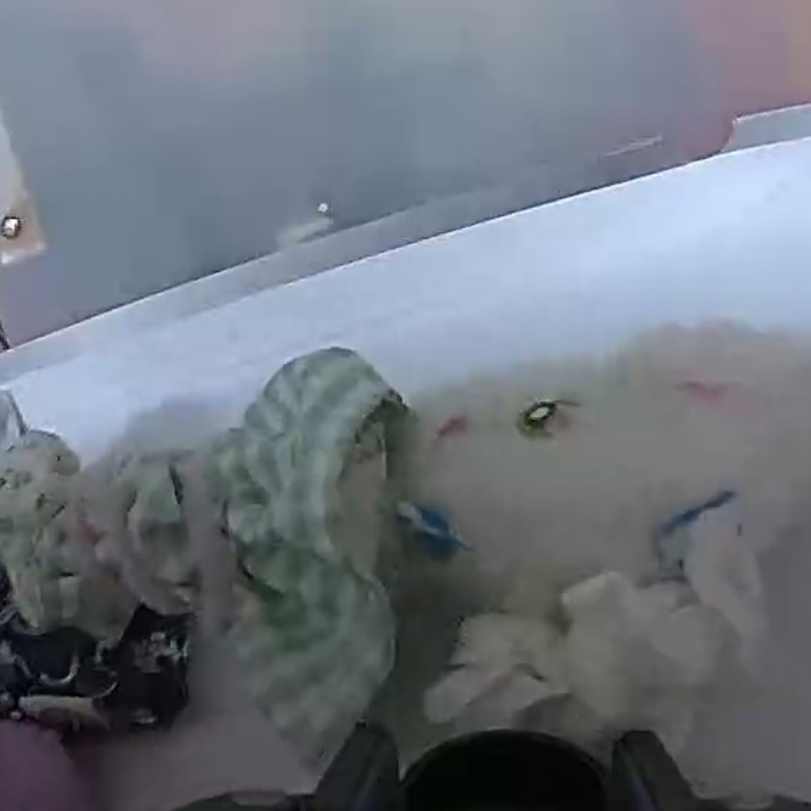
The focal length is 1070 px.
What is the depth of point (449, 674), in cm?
17.9
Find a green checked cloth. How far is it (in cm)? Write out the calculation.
Position in the image: (303, 473)
Edges: (292, 744), (312, 353)
Size in pixels = √((312 - 292)² + (744 - 353)²) = 392 px
True size ≈ 7.1 cm
Depth = focal length · true size / size in pixels = 1070 · 7.1 / 392 = 19.4 cm
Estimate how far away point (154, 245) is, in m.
0.333
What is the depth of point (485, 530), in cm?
18.1
